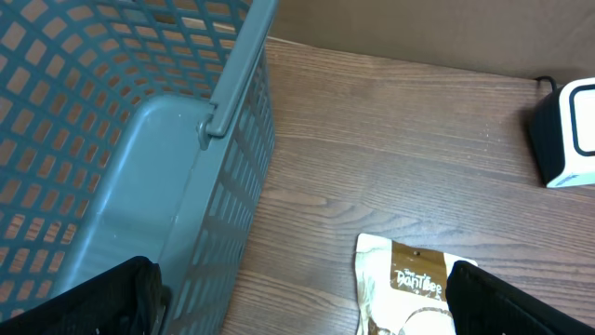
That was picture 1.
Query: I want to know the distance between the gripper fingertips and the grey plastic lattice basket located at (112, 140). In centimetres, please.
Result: Estimated at 43.3 cm.
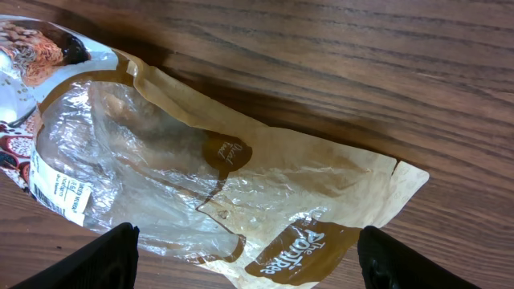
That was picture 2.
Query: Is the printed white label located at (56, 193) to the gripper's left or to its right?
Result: For the printed white label located at (56, 193), it's left.
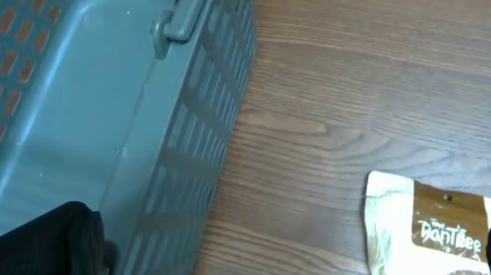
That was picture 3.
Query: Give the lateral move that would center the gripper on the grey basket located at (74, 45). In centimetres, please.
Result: Looks like 24.4 cm left.
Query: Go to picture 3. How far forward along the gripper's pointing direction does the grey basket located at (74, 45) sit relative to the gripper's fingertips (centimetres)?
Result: 36.1 cm in the pointing direction.
